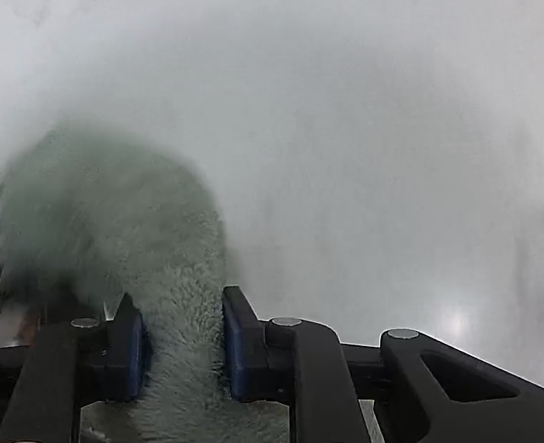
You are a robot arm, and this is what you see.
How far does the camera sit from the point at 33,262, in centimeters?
14.2 cm
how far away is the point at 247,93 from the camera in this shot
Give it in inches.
9.4 in
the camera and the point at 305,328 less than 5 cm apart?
No
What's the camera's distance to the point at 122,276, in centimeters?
12.7 cm
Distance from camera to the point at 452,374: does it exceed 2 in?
Yes
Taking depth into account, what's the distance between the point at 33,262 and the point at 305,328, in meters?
0.086 m
